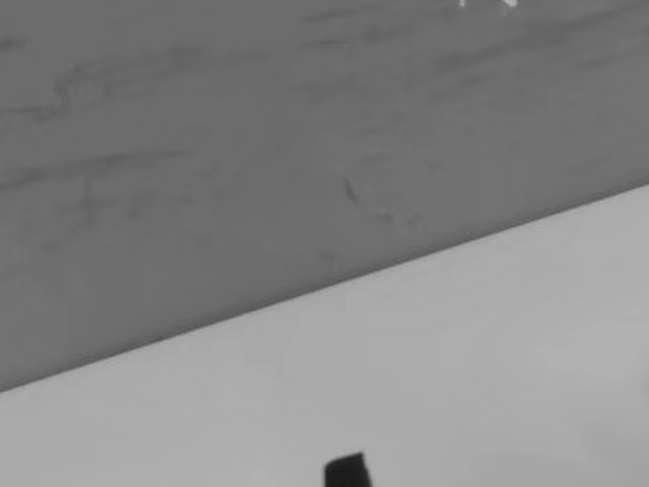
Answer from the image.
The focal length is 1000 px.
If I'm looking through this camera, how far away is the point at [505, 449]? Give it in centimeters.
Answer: 36 cm
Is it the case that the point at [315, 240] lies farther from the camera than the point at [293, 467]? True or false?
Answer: True
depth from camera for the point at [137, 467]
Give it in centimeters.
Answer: 41 cm
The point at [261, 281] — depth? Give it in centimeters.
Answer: 53 cm
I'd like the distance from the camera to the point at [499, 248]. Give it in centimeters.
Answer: 54 cm
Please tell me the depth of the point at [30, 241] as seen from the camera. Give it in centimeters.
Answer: 49 cm
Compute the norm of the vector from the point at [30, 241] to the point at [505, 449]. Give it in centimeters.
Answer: 25 cm
